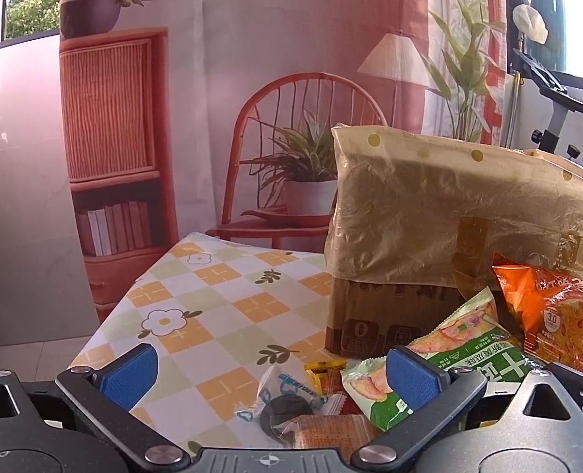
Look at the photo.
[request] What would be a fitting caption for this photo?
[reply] A robot gripper with blue pads reaches over a checked tabletop scattered with packaged snacks beside a covered box.
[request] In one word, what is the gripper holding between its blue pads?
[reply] Nothing
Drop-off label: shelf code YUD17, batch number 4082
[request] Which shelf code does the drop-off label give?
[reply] The shelf code on the label is YUD17.
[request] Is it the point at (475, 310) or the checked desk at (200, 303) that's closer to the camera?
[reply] The point at (475, 310).
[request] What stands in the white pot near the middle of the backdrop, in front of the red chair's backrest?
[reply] A green leafy plant
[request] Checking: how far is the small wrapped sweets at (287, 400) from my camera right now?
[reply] Around 0.286 m.
